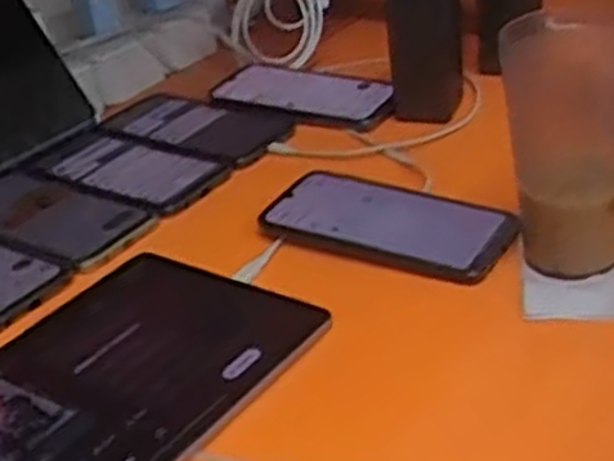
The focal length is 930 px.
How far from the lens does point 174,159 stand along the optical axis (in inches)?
30.00

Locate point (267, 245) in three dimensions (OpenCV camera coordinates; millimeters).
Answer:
(-27, 11, 641)

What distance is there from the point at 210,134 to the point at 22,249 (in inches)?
7.54

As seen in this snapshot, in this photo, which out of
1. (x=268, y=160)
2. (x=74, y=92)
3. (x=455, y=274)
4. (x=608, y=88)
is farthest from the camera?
(x=74, y=92)

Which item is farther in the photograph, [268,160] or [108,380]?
[268,160]

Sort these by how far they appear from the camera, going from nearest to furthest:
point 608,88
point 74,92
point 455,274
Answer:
point 608,88, point 455,274, point 74,92

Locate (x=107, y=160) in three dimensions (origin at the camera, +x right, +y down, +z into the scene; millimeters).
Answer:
(-162, -56, 785)

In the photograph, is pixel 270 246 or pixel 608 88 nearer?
pixel 608 88

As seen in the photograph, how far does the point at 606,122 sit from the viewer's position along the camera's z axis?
536 mm

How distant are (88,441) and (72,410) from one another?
3.1 cm

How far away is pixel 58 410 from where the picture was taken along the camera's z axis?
0.518m

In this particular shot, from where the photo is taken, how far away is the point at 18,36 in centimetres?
84.9

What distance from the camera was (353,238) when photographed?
2.044 feet

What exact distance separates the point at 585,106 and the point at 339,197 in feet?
0.616

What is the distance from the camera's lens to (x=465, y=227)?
0.614 m

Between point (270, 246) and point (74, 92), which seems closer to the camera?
point (270, 246)

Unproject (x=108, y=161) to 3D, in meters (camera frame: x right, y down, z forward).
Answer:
(-0.160, -0.054, 0.781)

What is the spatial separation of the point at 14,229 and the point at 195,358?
0.804 ft

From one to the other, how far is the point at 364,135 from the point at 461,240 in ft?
0.615

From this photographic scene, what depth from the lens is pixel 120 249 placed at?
67.4 cm

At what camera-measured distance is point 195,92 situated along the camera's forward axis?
2.843 feet

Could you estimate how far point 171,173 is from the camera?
2.438ft

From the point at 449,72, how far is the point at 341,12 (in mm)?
262
